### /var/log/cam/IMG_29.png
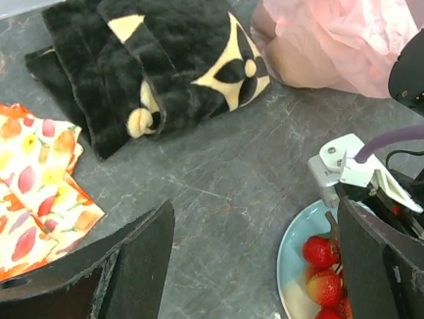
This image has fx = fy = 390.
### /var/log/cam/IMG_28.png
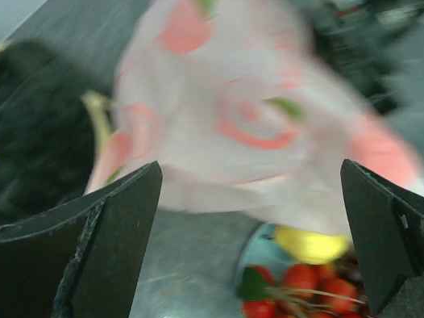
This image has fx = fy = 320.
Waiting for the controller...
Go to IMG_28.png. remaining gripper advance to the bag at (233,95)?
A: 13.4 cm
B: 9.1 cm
A
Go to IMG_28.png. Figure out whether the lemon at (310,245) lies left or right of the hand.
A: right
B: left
A
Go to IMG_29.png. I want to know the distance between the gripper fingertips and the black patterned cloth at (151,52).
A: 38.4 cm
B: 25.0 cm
A
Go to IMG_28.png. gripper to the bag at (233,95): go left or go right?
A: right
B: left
B
